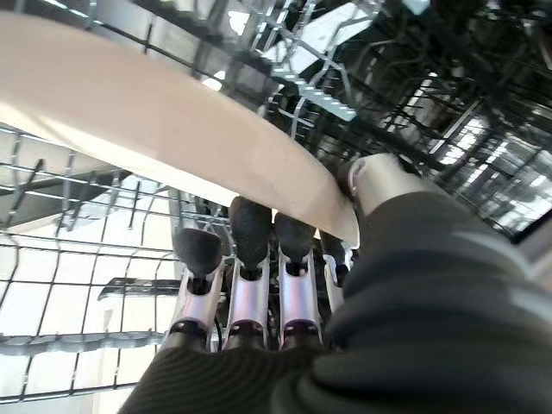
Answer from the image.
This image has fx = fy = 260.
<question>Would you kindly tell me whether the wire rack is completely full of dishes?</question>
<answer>No, much of it is empty.</answer>
<question>Is the point at [61, 79] less than 0.12 m from the camera? (yes/no)</question>
<answer>Yes</answer>
<question>Depth to the beige plate at [163, 128], please. (in m) Answer in a sentence.</question>
<answer>The z-distance from the camera to the beige plate at [163, 128] is 0.069 m.</answer>
<question>How far is the point at [57, 87] from me, looking through this camera (m)? Answer in a sentence.</question>
<answer>The photo places the point at [57, 87] at a depth of 0.062 m.</answer>
<question>What's the straight distance from the point at [114, 97] over to the point at [57, 87] (m)? Answer in a sentence.</question>
<answer>The distance from the point at [114, 97] to the point at [57, 87] is 0.012 m.</answer>
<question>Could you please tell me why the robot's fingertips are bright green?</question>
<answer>Actually, the fingertips are black rather than bright green.</answer>
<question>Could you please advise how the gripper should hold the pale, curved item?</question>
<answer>Gently but securely, by its edge.</answer>
